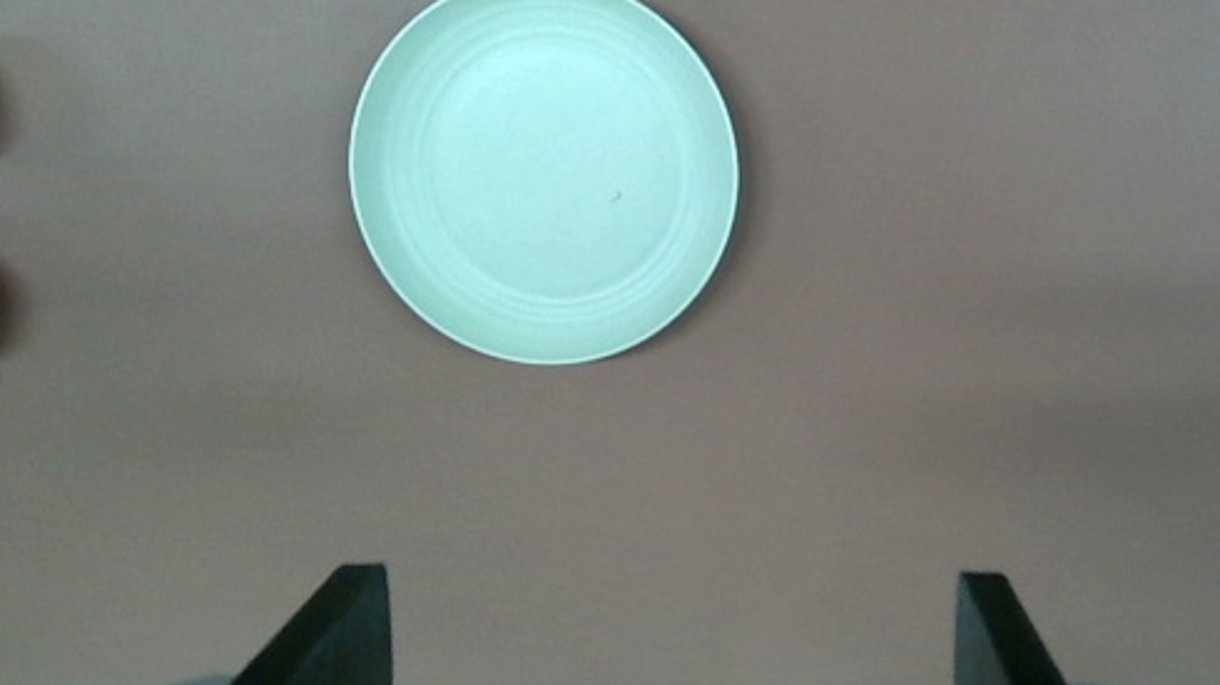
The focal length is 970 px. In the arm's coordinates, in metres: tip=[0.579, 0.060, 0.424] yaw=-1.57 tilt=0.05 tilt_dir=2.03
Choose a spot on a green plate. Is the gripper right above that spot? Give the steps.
Green plate: pixel (546, 168)
Where the gripper would land: (751, 243)
Error right in the image: about -0.121 m
Error up in the image: about 0.047 m
Image right, in the arm's axes = (cos(yaw), sin(yaw)) = (cos(-1.57), sin(-1.57)) = (0.001, -1.000)
Image up, in the arm's axes = (-sin(yaw), cos(yaw)) = (1.000, 0.001)
Move = error right * image right + error up * image up = -0.121 * (0.001, -1.000) + 0.047 * (1.000, 0.001) = (0.047, 0.121) m
Goal = tip + move = (0.579, 0.060) + (0.047, 0.121) = (0.626, 0.181) m
Distance to move = sqrt(0.047^2 + 0.121^2) = 0.130 m
Lined up (within 0.02 m)? 0.130 >= 0.02, so no
